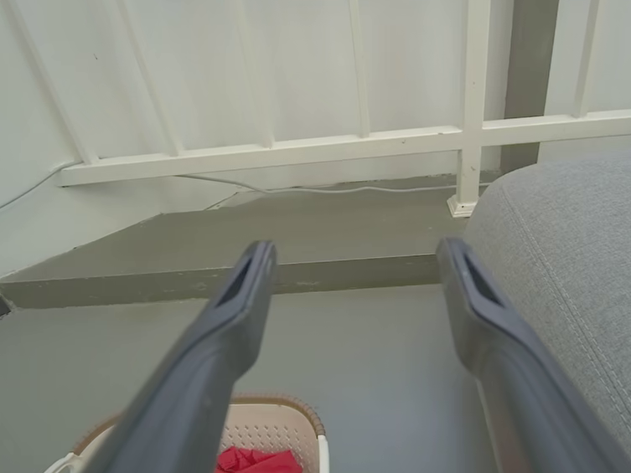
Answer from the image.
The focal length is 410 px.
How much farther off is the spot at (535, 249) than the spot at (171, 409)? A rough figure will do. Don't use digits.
twenty-eight centimetres

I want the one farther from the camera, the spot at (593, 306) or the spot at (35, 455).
the spot at (35, 455)

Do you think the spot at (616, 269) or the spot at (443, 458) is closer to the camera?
the spot at (616, 269)

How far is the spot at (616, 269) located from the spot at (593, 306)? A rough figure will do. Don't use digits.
four centimetres

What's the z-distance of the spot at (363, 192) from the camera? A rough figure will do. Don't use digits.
ninety-nine centimetres

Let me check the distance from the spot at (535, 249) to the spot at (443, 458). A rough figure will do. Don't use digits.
thirty-two centimetres

